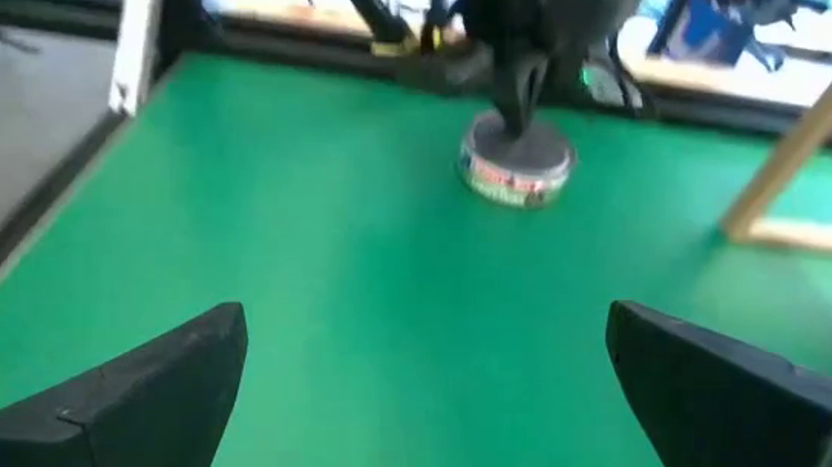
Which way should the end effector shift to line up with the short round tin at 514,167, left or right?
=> Right
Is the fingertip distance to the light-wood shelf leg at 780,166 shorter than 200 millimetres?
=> Nope
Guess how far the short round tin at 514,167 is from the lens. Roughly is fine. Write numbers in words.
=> Three hundred sixty-two millimetres
